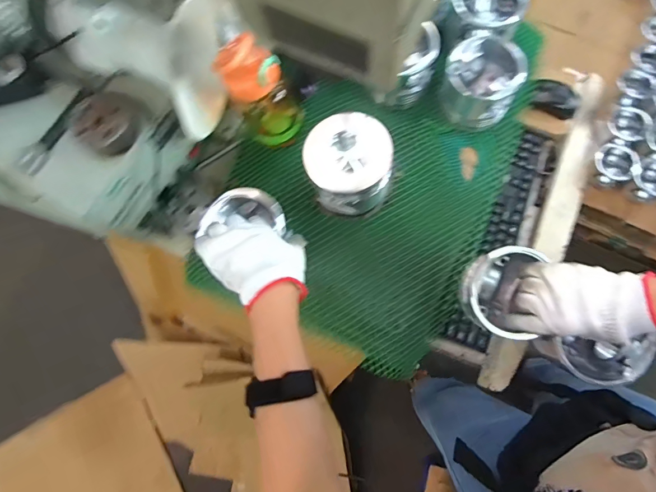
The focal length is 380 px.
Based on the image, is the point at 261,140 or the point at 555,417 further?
the point at 261,140

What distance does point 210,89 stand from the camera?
59.1 centimetres

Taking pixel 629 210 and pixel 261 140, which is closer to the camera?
pixel 261 140

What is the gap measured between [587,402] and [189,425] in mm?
1200

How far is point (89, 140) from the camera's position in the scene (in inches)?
20.04

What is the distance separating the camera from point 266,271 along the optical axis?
0.410 meters

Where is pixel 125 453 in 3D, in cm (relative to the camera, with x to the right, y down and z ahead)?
(-63.8, 66.4, 129.4)

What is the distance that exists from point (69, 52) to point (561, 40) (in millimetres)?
1488

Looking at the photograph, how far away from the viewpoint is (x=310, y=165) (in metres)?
0.516

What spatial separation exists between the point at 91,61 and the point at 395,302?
0.537 m

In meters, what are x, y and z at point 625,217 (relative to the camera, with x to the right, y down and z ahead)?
(0.932, -0.090, 1.103)

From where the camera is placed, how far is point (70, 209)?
1.830ft

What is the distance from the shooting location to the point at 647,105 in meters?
1.065

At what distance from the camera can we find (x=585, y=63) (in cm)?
129.3

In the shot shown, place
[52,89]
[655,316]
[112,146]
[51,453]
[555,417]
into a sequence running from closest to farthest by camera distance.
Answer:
[655,316] < [555,417] < [112,146] < [52,89] < [51,453]

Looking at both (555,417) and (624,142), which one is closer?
(555,417)

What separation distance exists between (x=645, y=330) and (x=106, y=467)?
149.0 centimetres

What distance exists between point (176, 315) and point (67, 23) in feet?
2.514

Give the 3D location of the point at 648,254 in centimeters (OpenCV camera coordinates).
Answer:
(107.0, 2.7, 116.6)

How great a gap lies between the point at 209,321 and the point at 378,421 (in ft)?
1.901

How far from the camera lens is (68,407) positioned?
128.2cm

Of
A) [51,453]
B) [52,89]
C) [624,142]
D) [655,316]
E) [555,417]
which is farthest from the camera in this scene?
[51,453]

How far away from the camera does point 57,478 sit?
124.1 cm
